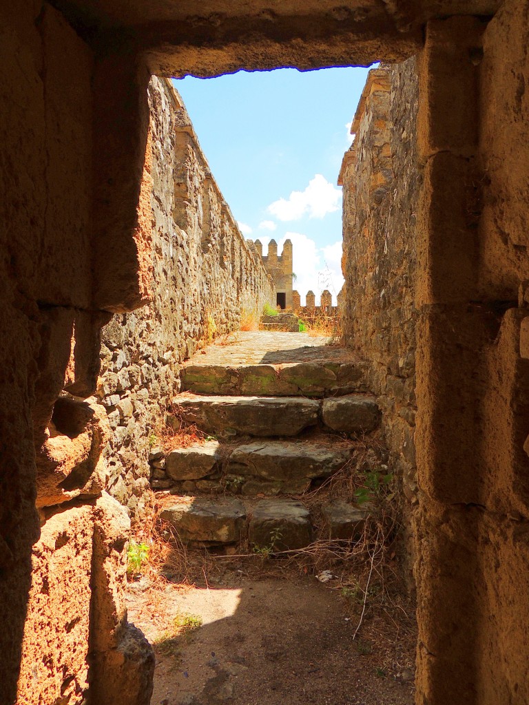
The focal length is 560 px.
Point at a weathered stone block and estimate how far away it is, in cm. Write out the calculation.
Location: (250, 414)
Edges: (178, 410), (317, 416)
Span in the image = sqrt((317 - 178)^2 + (416 - 410)^2) = 139 px
Physical span ≈ 80.0 cm
Distance = focal length * physical span / span in the image = 560 * 80.0 / 139 = 322.3 cm
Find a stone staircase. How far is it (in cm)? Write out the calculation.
Location: (264, 451)
Edges: (167, 520), (363, 382)
Span in the image = sqrt((363 - 167)^2 + (520 - 382)^2) = 240 px
Physical span ≈ 127.4 cm
Distance = focal length * physical span / span in the image = 560 * 127.4 / 240 = 297.3 cm
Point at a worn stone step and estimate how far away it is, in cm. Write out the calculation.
Location: (261, 522)
Edges: (162, 518), (364, 524)
Span in the image = sqrt((364 - 162)^2 + (524 - 518)^2) = 202 px
Physical span ≈ 96.5 cm
Distance = focal length * physical span / span in the image = 560 * 96.5 / 202 = 267.5 cm
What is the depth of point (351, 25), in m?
1.459
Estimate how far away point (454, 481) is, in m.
1.424
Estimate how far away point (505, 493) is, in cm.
134.8
